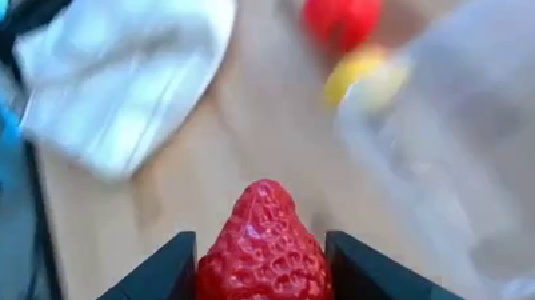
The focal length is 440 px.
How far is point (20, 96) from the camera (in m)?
0.582
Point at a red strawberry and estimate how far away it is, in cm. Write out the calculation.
Location: (263, 270)
Edges: (200, 261), (324, 261)
Apparent span = 324 - 200 = 124 px
Physical span ≈ 2.7 cm
Depth = focal length * physical span / apparent span = 440 * 2.7 / 124 = 9.6 cm
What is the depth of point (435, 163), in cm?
30.0
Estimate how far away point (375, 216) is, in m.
0.308
